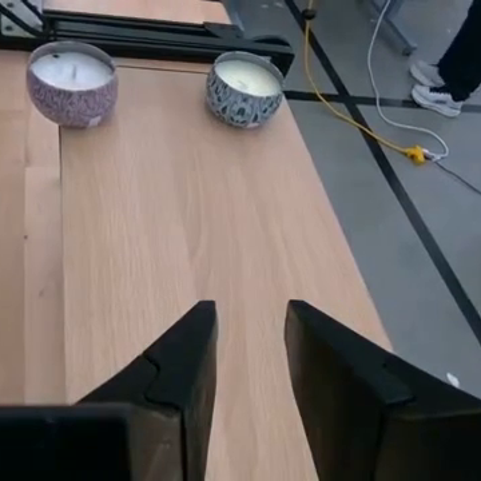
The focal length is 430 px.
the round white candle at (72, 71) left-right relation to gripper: left
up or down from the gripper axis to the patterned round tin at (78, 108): up
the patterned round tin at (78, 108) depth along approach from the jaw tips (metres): 0.218
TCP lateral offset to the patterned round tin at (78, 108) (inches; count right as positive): -4.0
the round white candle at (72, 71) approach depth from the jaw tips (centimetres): 22.8
